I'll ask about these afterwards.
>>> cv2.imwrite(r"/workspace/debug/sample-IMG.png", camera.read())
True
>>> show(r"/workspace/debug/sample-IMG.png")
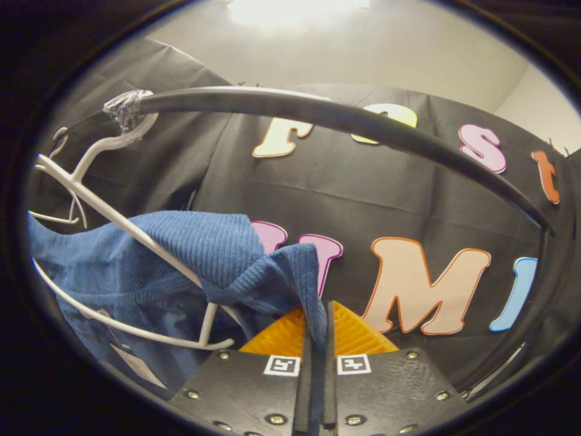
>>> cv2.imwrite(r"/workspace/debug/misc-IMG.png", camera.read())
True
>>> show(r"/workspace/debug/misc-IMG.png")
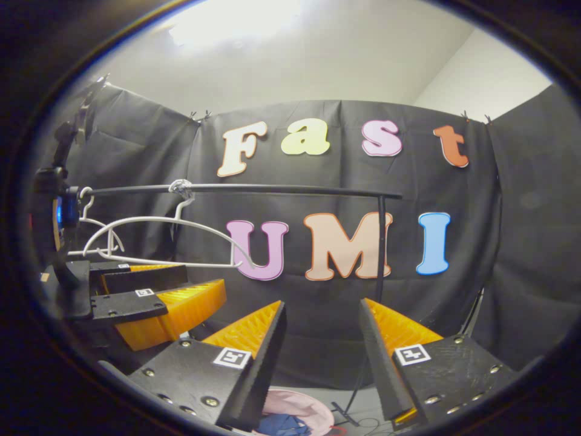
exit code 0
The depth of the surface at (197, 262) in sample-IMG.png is 10.9 centimetres.
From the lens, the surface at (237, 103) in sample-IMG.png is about 8.0 centimetres away.
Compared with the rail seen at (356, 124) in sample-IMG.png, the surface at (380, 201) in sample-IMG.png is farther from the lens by 38.6 centimetres.
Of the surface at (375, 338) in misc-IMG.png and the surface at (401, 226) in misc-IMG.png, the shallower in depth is the surface at (375, 338) in misc-IMG.png.
